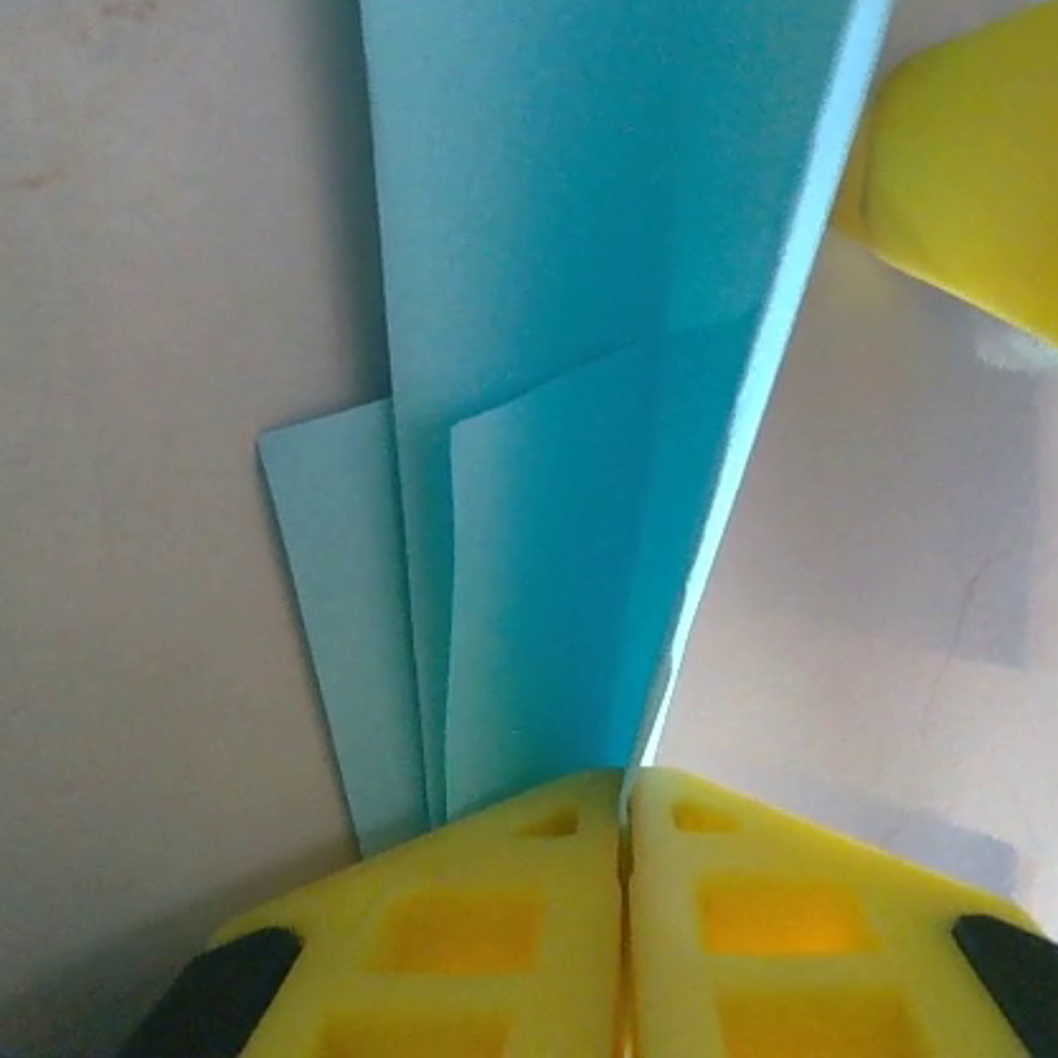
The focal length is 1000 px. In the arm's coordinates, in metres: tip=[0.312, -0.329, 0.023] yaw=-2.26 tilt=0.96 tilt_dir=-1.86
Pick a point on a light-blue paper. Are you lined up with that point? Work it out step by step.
Light-blue paper: at (579, 222)
Spot straight below the gripper: (570, 800)
Error right in the image ~ -0.009 m
Error up in the image ~ 0.053 m
Image right, in the arm's axes = (cos(yaw), sin(yaw)) = (cos(-2.26), sin(-2.26)) = (-0.636, -0.772)
Image up, in the arm's axes = (-sin(yaw), cos(yaw)) = (0.772, -0.636)
Move = error right * image right + error up * image up = -0.009 * (-0.636, -0.772) + 0.053 * (0.772, -0.636) = (0.047, -0.027) m
New position = tip + move = (0.312, -0.329) + (0.047, -0.027) = (0.359, -0.356) m
Distance to move = sqrt(0.047**2 + (-0.027)**2) = 0.054 m
Lined up (within 0.02 m)? 0.054 >= 0.02, so no
